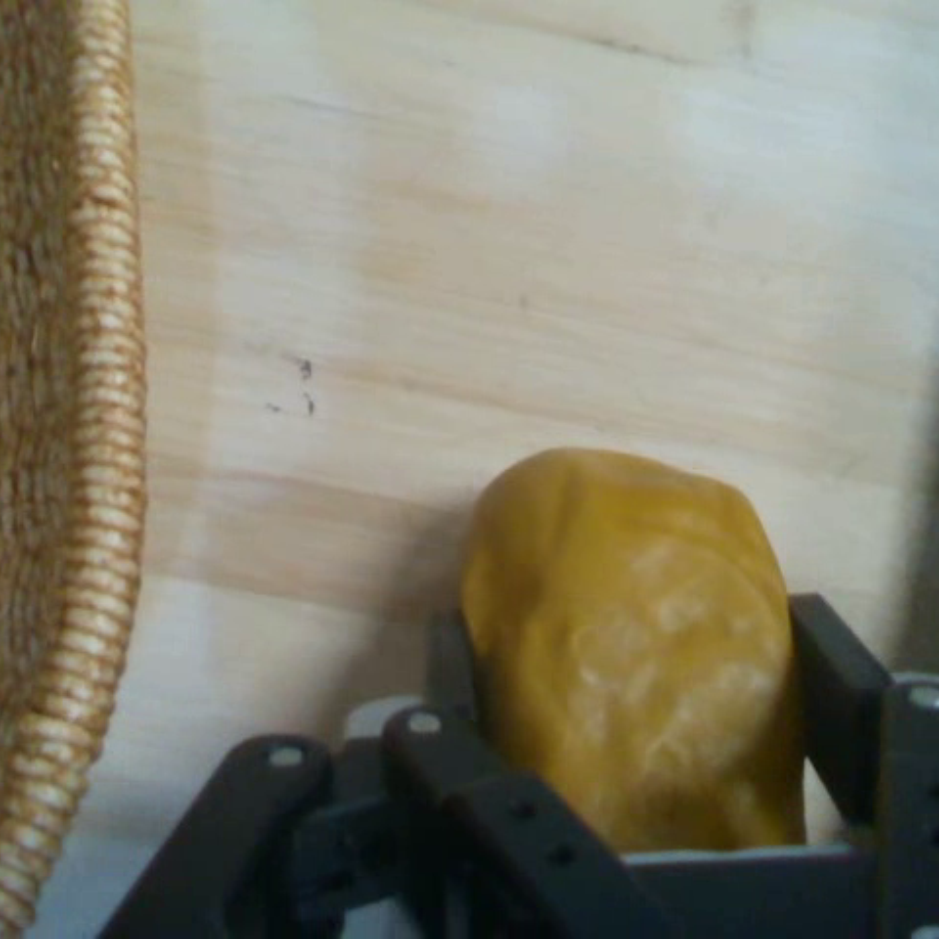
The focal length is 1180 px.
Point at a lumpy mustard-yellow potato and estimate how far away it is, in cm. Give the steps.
Location: (634, 646)
Endpoints: (475, 664), (791, 636)
Size in the image = √((791 - 475)² + (664 - 636)²) = 317 px
Actual size ≈ 4.4 cm
Distance from the camera = focal length × actual size / size in the image = 1180 × 4.4 / 317 = 16.4 cm
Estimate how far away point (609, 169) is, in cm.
25.7
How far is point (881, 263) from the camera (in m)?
0.257
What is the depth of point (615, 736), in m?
0.155
